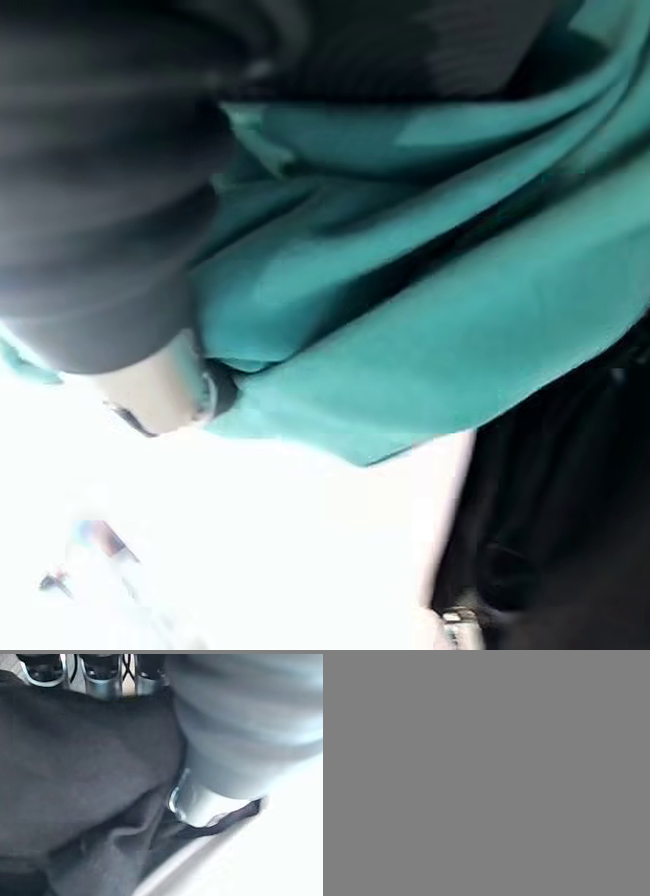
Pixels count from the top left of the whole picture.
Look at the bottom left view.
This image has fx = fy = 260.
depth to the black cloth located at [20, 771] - 7 centimeters.
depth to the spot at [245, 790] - 9 centimeters.
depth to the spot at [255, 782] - 9 centimeters.
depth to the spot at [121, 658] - 11 centimeters.
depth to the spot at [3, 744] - 7 centimeters.
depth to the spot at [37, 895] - 10 centimeters.
